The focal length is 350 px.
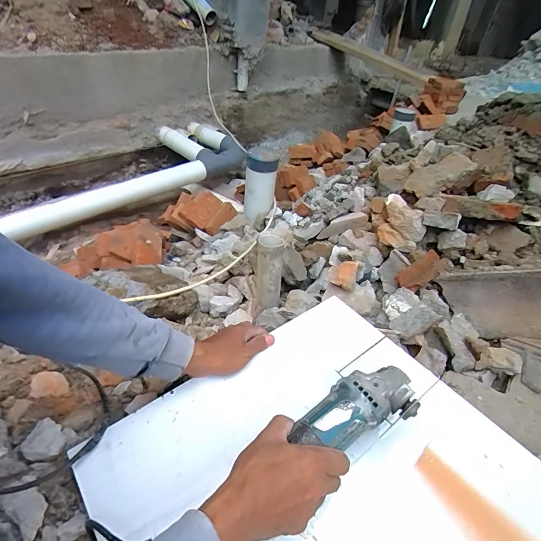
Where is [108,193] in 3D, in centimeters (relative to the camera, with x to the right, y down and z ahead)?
(-114.6, -54.2, 248.1)

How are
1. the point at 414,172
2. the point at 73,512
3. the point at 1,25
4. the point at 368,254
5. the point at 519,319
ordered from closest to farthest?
the point at 73,512, the point at 519,319, the point at 368,254, the point at 414,172, the point at 1,25

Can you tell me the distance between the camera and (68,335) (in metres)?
0.38

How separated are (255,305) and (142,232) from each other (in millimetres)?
662

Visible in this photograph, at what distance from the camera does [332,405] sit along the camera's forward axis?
1.420ft

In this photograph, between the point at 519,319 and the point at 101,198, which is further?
the point at 101,198

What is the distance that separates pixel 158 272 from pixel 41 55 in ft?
6.38

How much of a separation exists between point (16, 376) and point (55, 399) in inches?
3.00

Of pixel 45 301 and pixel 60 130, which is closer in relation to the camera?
pixel 45 301

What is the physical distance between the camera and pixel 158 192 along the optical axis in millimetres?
2419

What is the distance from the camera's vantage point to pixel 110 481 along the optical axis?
43.0cm

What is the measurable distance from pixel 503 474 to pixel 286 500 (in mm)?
328

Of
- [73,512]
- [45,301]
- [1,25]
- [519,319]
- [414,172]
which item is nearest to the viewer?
[45,301]

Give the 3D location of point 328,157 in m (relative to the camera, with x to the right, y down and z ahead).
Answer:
(0.422, -0.822, 2.563)

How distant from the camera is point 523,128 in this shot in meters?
1.11

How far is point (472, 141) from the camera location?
1.16 metres

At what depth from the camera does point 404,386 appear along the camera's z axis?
452 mm

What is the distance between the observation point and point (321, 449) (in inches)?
15.08

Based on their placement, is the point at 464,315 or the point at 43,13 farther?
the point at 43,13

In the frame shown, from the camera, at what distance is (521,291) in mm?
797

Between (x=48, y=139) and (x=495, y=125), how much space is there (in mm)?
2304

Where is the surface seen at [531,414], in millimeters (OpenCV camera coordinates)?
(481, 264, 647)

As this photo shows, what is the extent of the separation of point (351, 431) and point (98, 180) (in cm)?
262.5
